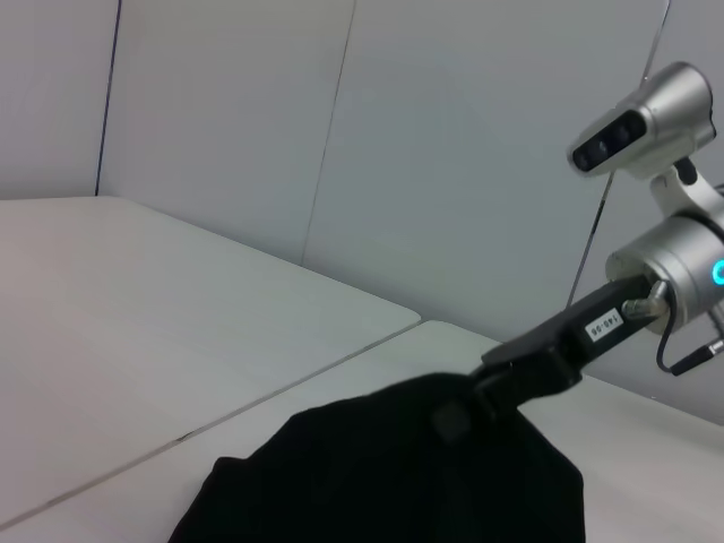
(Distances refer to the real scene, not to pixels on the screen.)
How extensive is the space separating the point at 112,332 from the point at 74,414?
15.3 cm

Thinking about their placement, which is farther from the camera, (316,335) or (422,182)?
(422,182)

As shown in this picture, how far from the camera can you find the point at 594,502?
552mm

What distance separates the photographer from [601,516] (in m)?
0.533

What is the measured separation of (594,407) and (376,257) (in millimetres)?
353

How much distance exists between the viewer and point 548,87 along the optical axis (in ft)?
2.705

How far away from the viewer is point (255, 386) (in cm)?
60.3

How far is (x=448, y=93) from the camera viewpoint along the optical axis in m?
0.877

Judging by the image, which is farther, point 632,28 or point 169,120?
point 169,120

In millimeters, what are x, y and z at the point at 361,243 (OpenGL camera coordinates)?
(10, 44, -963)

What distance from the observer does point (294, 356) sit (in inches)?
26.96

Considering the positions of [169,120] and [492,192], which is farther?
[169,120]

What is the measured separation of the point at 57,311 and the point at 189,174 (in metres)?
0.449

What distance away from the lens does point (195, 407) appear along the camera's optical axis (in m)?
0.545

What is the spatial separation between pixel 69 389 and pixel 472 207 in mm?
543

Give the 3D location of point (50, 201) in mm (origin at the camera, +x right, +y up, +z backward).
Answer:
(-439, 106, -1006)

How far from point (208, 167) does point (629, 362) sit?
649 mm

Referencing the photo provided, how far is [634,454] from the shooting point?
657mm

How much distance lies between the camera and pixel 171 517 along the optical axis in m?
0.417

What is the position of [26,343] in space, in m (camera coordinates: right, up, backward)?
(-0.274, -0.057, -0.584)

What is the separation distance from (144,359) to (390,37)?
21.06 inches
